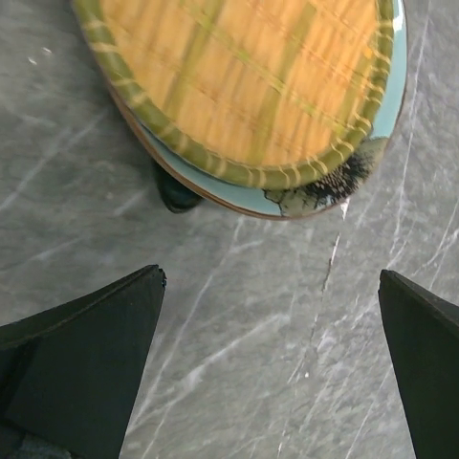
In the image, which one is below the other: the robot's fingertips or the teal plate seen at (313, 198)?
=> the robot's fingertips
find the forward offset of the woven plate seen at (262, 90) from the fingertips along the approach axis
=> about 3.7 inches
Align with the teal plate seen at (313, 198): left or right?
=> right
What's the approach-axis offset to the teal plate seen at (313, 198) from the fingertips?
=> about 2.9 inches
